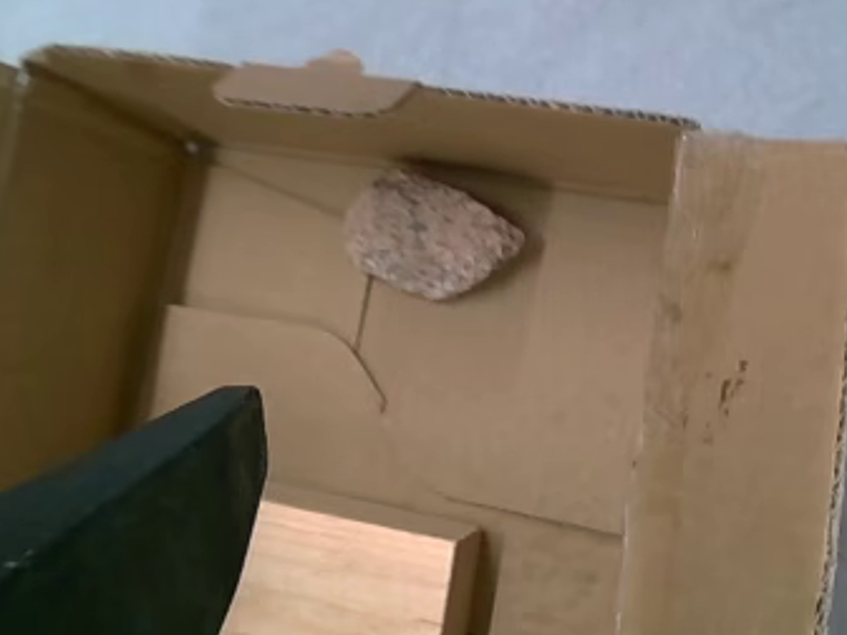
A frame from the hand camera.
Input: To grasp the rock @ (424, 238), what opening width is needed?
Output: 6.1 cm
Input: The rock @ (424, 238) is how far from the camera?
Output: 36.7 cm
